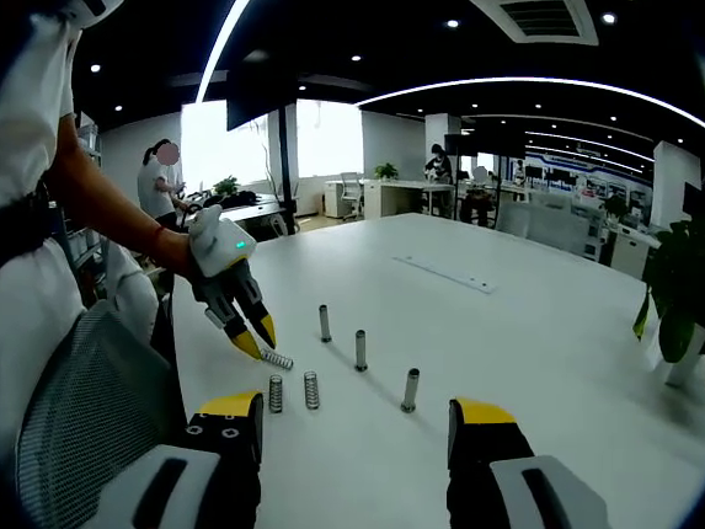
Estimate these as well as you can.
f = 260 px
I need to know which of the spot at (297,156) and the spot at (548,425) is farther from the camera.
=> the spot at (297,156)
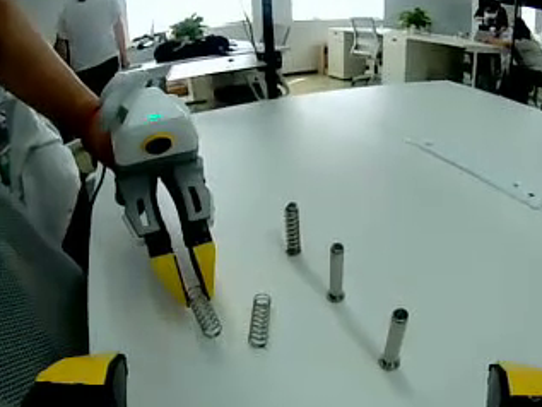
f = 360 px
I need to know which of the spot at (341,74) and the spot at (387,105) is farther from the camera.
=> the spot at (341,74)
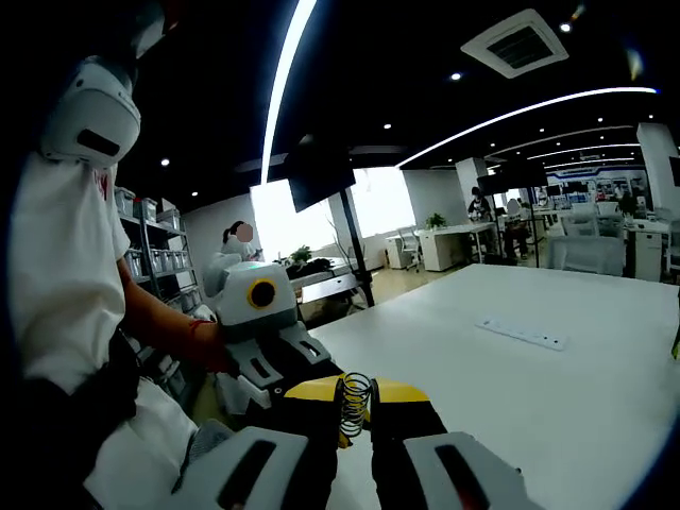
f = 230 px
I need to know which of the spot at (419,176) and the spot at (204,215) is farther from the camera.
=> the spot at (419,176)
